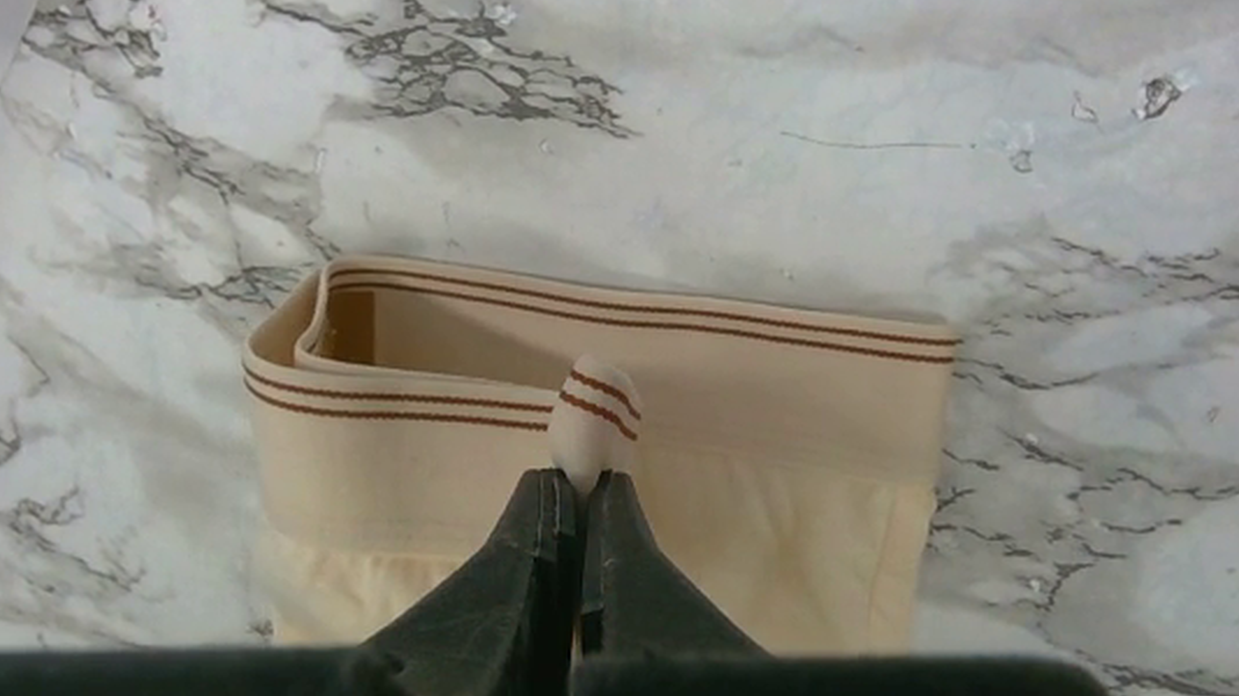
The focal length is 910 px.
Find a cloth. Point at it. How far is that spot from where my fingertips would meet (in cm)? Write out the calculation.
Where the fingertips would meet: pixel (588, 492), depth: about 14.9 cm
Cloth: pixel (409, 379), depth: about 17.9 cm
Ahead = object depth - fingertip depth = 17.9 - 14.9 = 3.0 cm
Right of the fingertips: about -3.6 cm
Down from the fingertips: about -1.8 cm
Total distance = sqrt(ahead^2 + right^2 + down^2) = sqrt(3.0^2 + (-3.6)^2 + (-1.8)^2) = 5.0 cm
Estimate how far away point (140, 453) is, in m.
0.266
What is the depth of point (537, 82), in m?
0.201
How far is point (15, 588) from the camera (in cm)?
30.0
